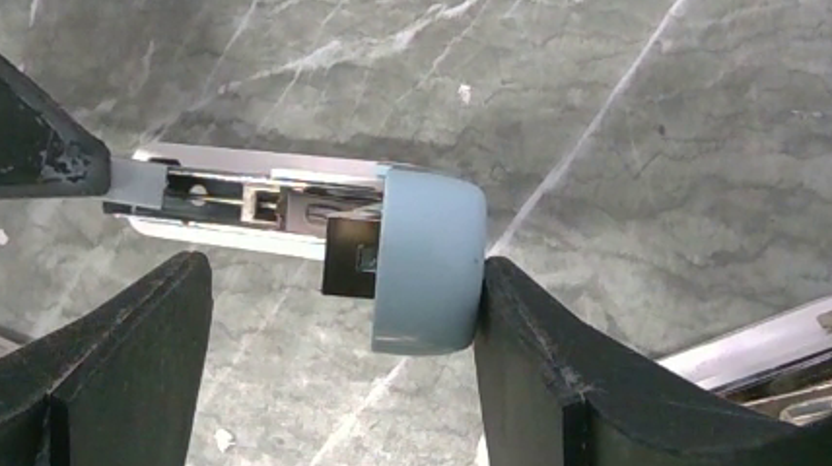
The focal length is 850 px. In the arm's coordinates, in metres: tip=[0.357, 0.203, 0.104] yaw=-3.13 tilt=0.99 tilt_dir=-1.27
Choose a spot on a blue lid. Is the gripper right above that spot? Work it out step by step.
Blue lid: at (428, 257)
Where the gripper would land: (488, 252)
Offset right in the picture ≈ 0.024 m, after correcting for the viewing angle (in raw pixels, the point is left of the landing spot)
Offset up in the picture ≈ 0.004 m
Picture right, in the arm's axes = (cos(yaw), sin(yaw)) = (cos(-3.13), sin(-3.13)) = (-1.000, -0.012)
Picture up, in the arm's axes = (-sin(yaw), cos(yaw)) = (0.012, -1.000)
Move = offset right · picture right + offset up · picture up = 0.024 · (-1.000, -0.012) + 0.004 · (0.012, -1.000) = (-0.024, -0.004) m
Target = tip + move = (0.357, 0.203) + (-0.024, -0.004) = (0.333, 0.199) m
Length of the move = √((-0.024)² + (-0.004)²) = 0.024 m
Lined up (within 0.02 m)? 0.024 ≥ 0.02, so no
